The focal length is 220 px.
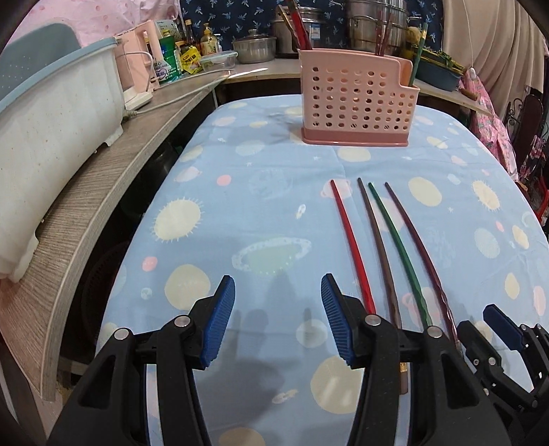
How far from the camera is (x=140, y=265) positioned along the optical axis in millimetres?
206

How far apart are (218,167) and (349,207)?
7.48 inches

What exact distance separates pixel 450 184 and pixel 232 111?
45.6 cm

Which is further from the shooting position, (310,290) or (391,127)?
(391,127)

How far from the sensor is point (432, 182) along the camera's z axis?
0.806 ft

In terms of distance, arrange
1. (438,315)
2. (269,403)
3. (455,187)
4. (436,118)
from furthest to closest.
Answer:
(436,118), (455,187), (438,315), (269,403)

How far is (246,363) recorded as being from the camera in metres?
0.14

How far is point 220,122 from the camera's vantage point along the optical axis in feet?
1.33

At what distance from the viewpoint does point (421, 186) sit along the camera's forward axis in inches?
9.52

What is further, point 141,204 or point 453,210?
point 141,204

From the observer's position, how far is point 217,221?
23.6 cm

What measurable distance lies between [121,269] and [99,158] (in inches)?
7.83

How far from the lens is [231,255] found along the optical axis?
207 mm

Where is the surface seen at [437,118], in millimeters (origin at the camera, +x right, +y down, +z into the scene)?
(425, -273, 396)

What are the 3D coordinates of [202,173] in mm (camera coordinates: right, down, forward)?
(-104, -72, 296)

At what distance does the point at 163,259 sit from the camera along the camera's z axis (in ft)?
0.69

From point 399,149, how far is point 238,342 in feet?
1.14

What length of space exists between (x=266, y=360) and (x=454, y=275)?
0.653ft

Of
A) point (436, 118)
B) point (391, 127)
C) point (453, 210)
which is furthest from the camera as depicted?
point (436, 118)

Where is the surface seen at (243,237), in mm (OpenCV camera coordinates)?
(-31, 15, 219)

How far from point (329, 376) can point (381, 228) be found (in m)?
0.15

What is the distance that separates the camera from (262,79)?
571mm

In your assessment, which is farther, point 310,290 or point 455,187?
point 455,187
